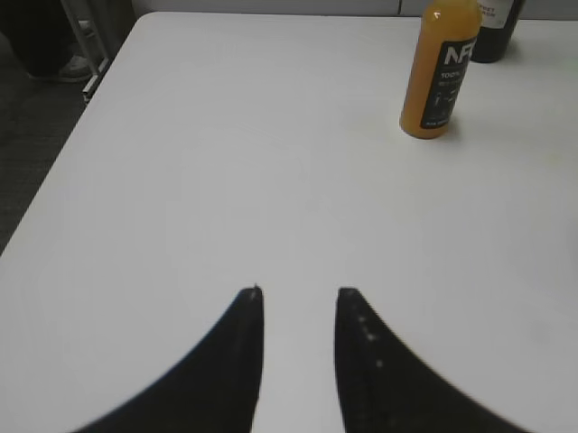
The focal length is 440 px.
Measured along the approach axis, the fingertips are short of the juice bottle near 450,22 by 34 cm.
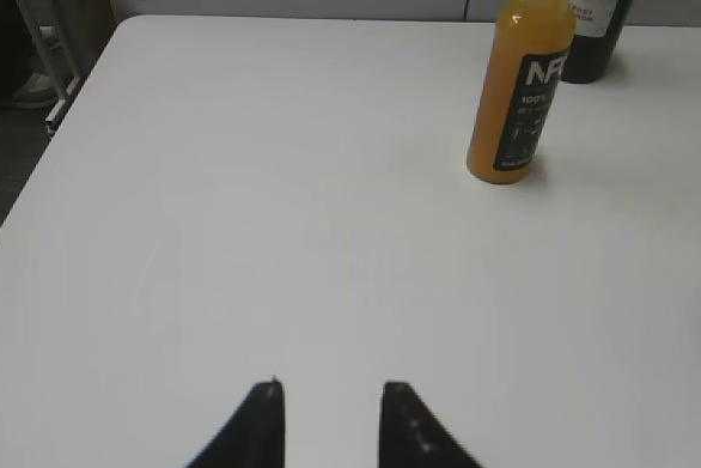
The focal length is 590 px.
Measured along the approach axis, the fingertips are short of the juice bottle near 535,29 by 34 cm.
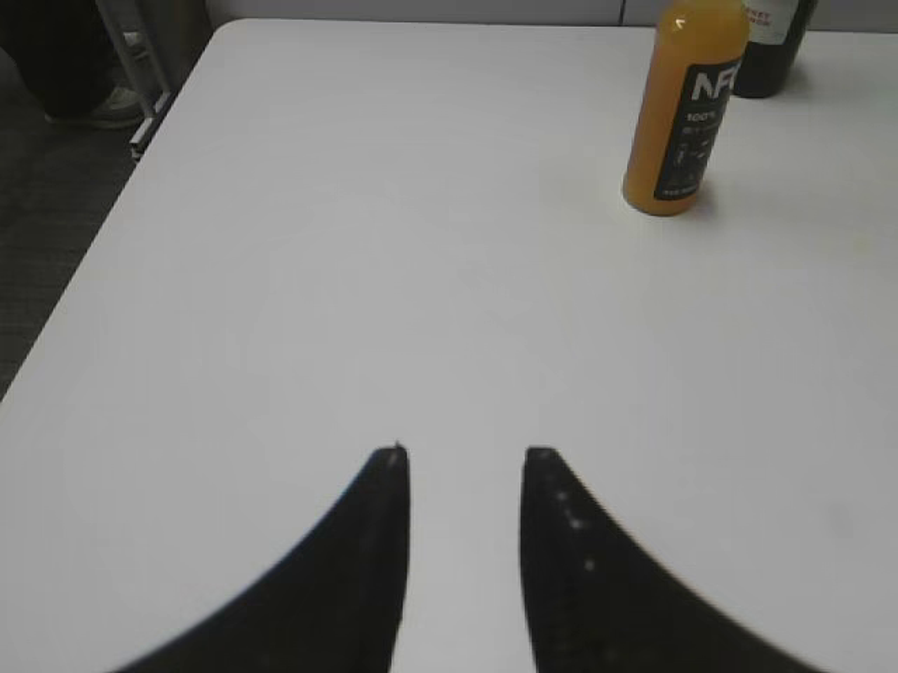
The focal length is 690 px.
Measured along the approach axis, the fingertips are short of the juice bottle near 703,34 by 34 cm.
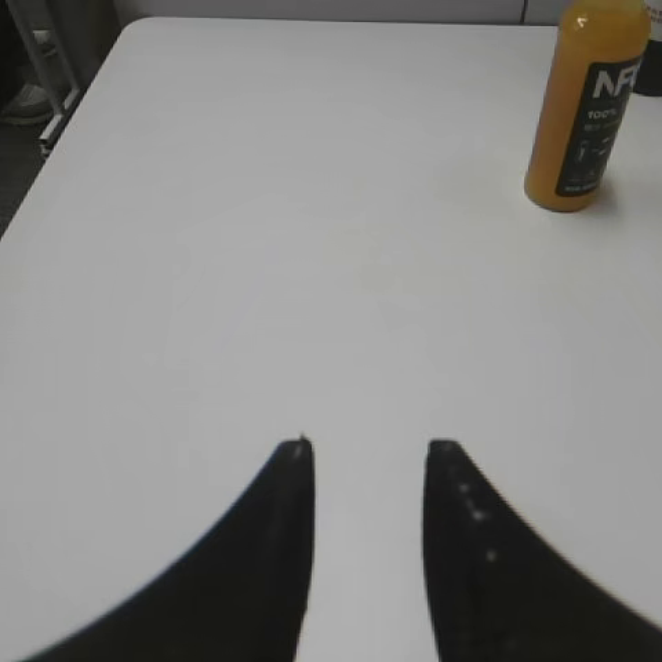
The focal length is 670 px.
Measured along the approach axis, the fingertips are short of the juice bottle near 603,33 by 34 cm.
